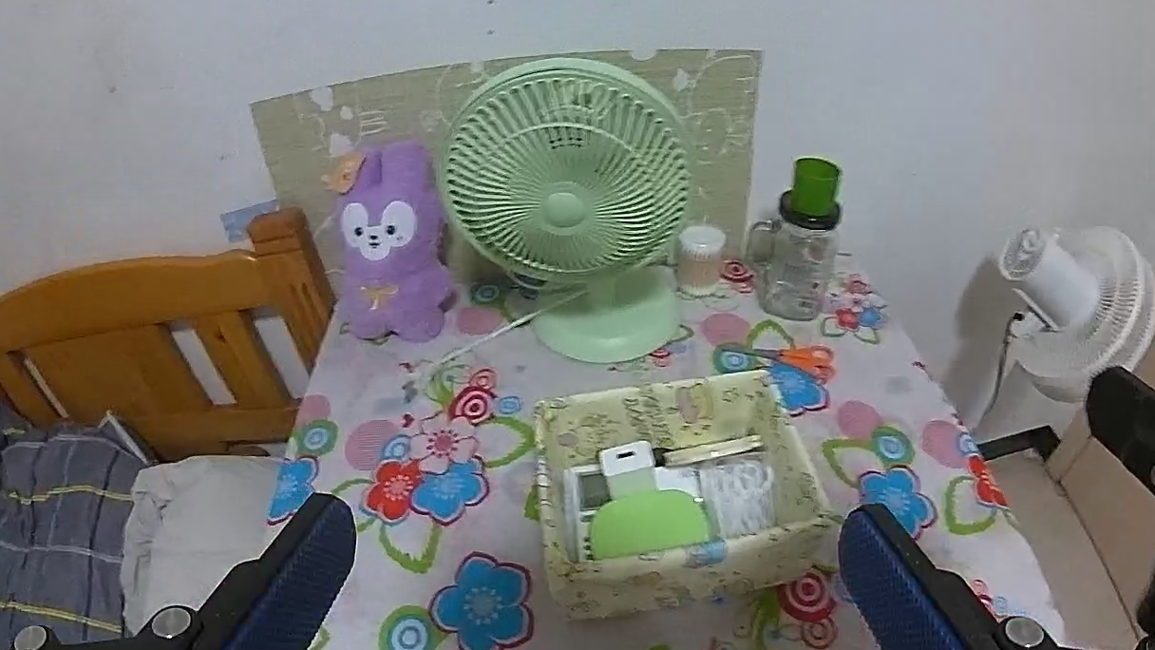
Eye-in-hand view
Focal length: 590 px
- If pixels are streamed from the bottom row upward, does the purple plush toy arrive before the green desk fan?
[A] no
[B] yes
- [B]
- To back away from the purple plush toy, should the gripper move toward the right or left side of the image?
[A] right
[B] left
- [A]
